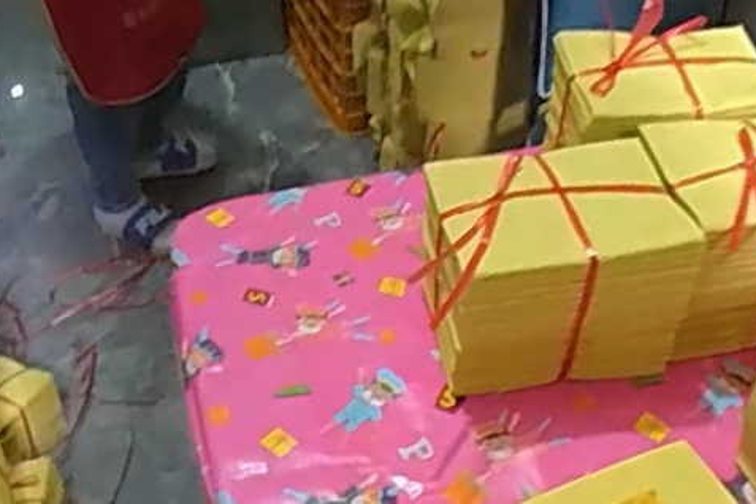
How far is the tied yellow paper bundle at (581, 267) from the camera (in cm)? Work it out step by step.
Edge pixels: (424, 247), (706, 247)
True size ~ 20.2 cm
Apparent size = 706 - 424 = 282 px
Focal length ~ 940 px
Distance from the camera = focal length * true size / apparent size = 940 * 20.2 / 282 = 67.3 cm
